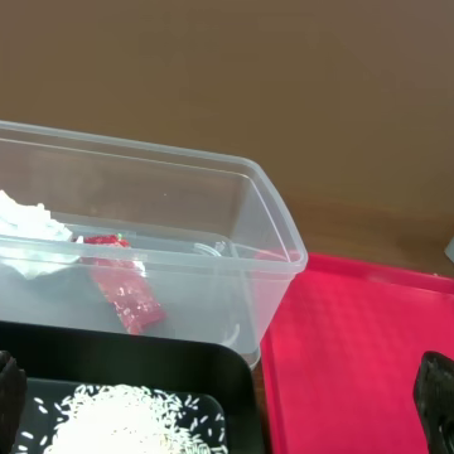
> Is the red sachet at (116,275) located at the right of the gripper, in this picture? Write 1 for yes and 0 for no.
0
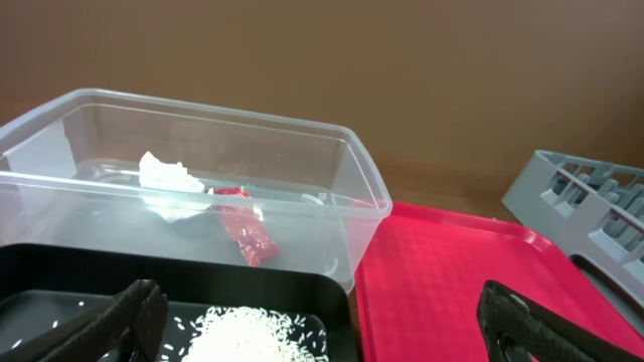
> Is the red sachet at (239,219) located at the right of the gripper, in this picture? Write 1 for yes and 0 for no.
0
